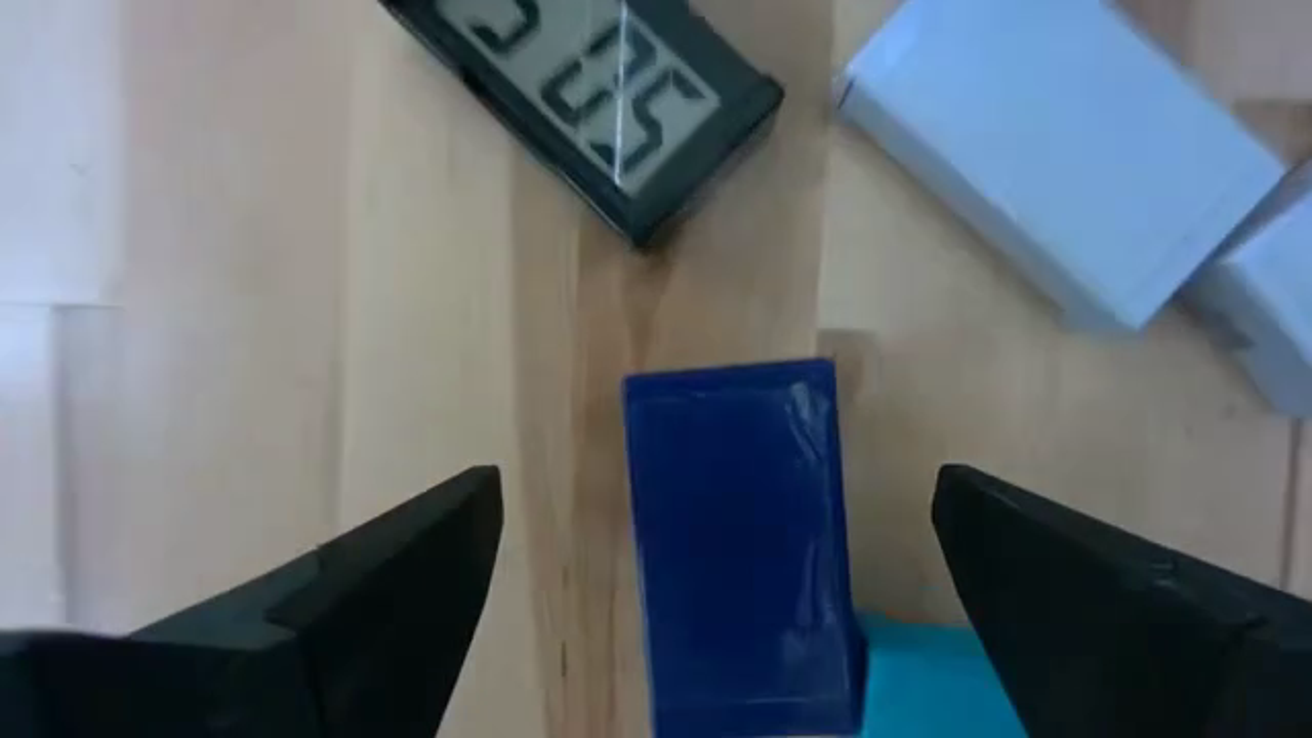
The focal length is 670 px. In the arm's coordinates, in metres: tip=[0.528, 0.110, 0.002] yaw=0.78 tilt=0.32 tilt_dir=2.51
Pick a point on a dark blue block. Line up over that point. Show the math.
Dark blue block: at (734, 462)
Where the gripper would land: (723, 490)
Gap right in the image ~ 0.001 m
Gap up in the image ~ 0.006 m
Image right, in the arm's axes = (cos(yaw), sin(yaw)) = (cos(0.78), sin(0.78)) = (0.711, 0.703)
Image up, in the arm's axes = (-sin(yaw), cos(yaw)) = (-0.703, 0.711)
Move = gap right * image right + gap up * image up = 0.001 * (0.711, 0.703) + 0.006 * (-0.703, 0.711) = (-0.004, 0.005) m
Target = tip + move = (0.528, 0.110) + (-0.004, 0.005) = (0.524, 0.115) m
Length of the move = sqrt((-0.004)**2 + 0.005**2) = 0.006 m
Lined up already (within 0.02 m)? 0.006 < 0.02, so yes
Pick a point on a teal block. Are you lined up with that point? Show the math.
Teal block: at (935, 698)
Where the gripper would land: (723, 490)
Gap right in the image ~ 0.034 m
Gap up in the image ~ -0.034 m
Image right, in the arm's axes = (cos(yaw), sin(yaw)) = (cos(0.78), sin(0.78)) = (0.711, 0.703)
Image up, in the arm's axes = (-sin(yaw), cos(yaw)) = (-0.703, 0.711)
Move = gap right * image right + gap up * image up = 0.034 * (0.711, 0.703) + (-0.034) * (-0.703, 0.711) = (0.048, 0.000) m
Target = tip + move = (0.528, 0.110) + (0.048, 0.000) = (0.576, 0.110) m
Length of the move = sqrt(0.048**2 + 0.000**2) = 0.048 m
Lined up (within 0.02 m)? 0.048 >= 0.02, so no
